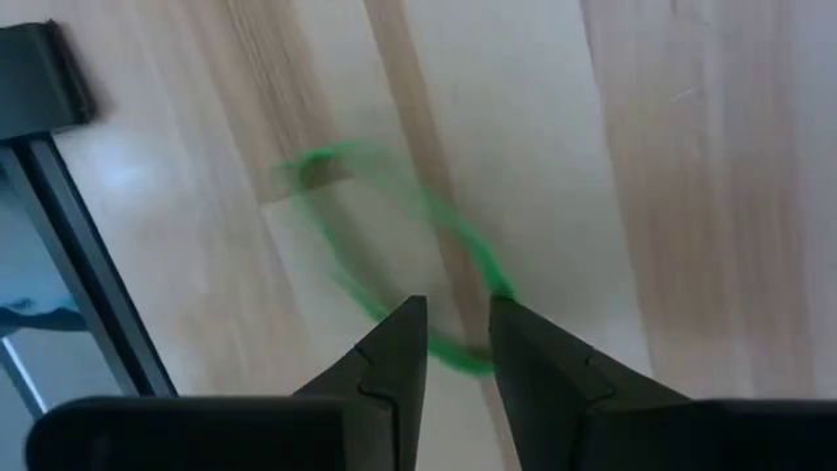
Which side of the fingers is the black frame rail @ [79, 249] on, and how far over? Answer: Left: 11.7 centimeters
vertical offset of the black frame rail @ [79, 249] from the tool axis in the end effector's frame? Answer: Up: 0.7 centimeters
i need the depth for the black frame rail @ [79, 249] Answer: 13.1 centimeters
